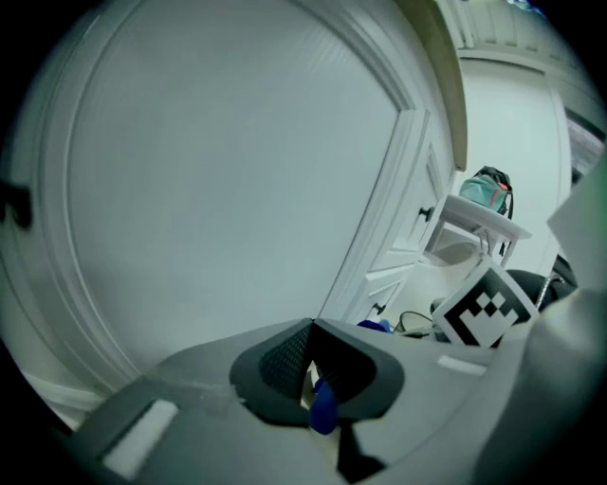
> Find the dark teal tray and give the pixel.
I'd need a view that shows the dark teal tray, and this one doesn't.
